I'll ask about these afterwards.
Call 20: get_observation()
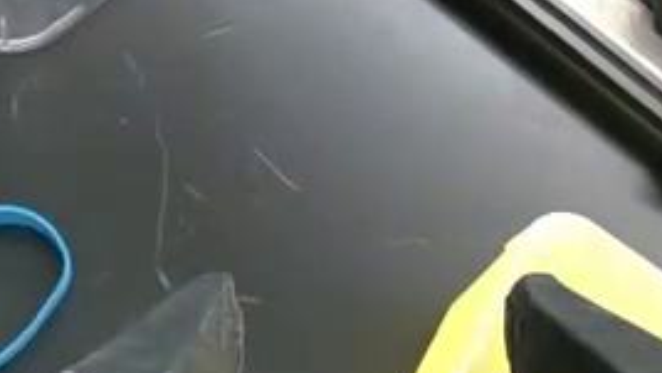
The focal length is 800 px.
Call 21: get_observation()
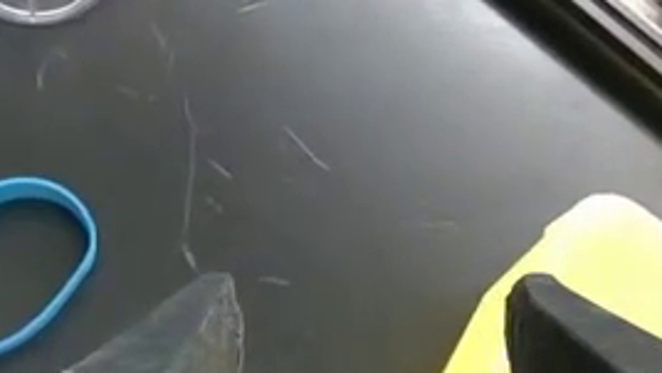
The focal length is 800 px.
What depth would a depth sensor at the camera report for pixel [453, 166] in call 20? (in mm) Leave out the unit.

339

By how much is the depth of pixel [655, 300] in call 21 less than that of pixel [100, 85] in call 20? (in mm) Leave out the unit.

40

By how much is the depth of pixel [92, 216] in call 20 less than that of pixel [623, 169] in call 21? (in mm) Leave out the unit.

59

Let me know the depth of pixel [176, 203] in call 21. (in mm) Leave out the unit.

283

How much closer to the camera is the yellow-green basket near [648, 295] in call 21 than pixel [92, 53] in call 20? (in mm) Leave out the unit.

45

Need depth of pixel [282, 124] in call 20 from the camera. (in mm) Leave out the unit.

323

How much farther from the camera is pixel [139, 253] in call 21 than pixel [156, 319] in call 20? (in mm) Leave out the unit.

184

